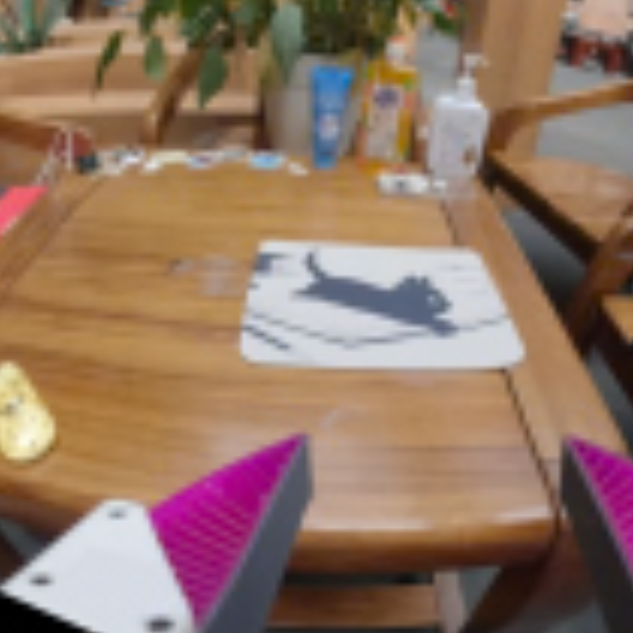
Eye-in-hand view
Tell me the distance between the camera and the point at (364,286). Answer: Approximately 21.6 inches
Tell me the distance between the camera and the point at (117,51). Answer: Approximately 44.5 inches
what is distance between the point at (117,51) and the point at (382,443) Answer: Approximately 46.7 inches
